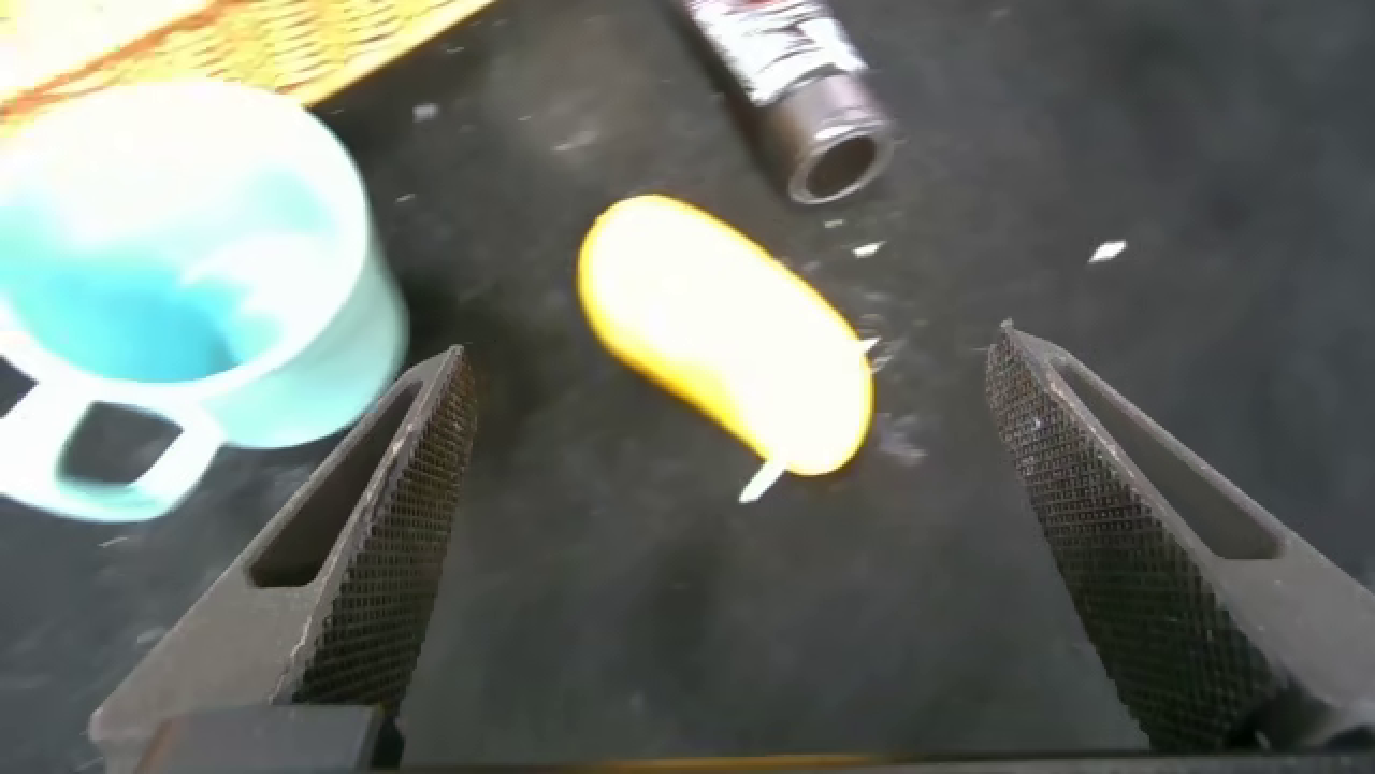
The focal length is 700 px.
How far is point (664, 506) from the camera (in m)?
0.257
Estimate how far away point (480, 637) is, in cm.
23.2
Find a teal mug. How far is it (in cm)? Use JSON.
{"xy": [203, 310], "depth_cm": 23.2}
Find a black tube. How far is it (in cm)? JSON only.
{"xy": [780, 46], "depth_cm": 28.2}
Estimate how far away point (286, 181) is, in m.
0.197
